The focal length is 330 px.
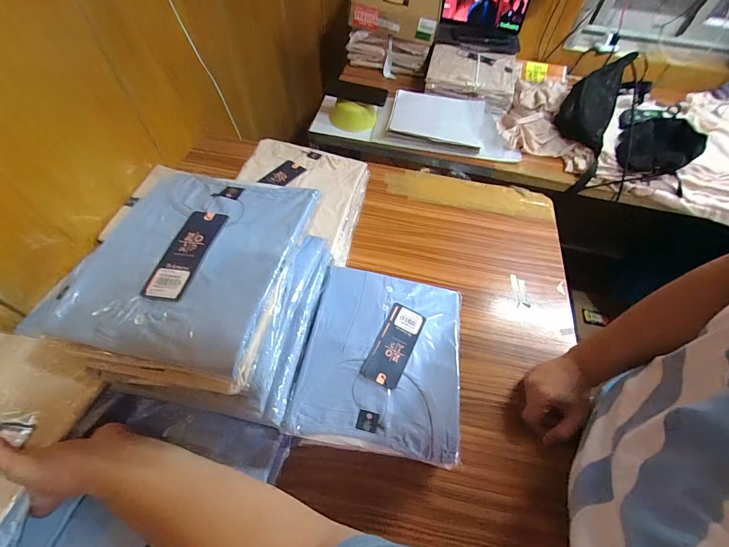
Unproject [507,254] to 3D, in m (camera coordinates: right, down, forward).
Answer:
(0.306, -0.040, 0.699)

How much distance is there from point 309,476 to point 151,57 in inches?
32.74

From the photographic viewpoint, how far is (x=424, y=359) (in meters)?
0.45

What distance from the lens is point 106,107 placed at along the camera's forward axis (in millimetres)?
603

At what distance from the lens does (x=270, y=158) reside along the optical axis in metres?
0.61

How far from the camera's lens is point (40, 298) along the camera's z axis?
54.7cm

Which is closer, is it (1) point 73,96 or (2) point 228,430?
(2) point 228,430

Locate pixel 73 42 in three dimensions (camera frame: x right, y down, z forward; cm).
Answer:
(-45.6, -36.2, 51.7)

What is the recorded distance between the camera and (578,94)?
87.3cm

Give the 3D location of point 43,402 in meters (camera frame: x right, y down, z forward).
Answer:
(-0.373, 0.150, 0.383)

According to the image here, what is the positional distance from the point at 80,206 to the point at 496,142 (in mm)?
949

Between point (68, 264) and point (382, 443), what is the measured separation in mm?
609

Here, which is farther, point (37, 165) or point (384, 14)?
point (384, 14)

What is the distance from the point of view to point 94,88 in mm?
571

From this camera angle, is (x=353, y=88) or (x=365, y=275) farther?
(x=353, y=88)

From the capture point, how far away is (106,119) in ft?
2.00

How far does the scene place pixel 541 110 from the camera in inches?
36.60

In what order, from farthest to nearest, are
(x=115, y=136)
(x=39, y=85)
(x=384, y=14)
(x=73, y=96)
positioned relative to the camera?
1. (x=384, y=14)
2. (x=115, y=136)
3. (x=73, y=96)
4. (x=39, y=85)

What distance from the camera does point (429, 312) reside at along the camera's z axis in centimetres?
49.4

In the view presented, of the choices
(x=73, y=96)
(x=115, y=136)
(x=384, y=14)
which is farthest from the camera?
(x=384, y=14)

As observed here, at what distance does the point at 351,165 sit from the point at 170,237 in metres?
0.38

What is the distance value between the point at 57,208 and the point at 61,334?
0.35m

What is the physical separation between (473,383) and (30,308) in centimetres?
73.3
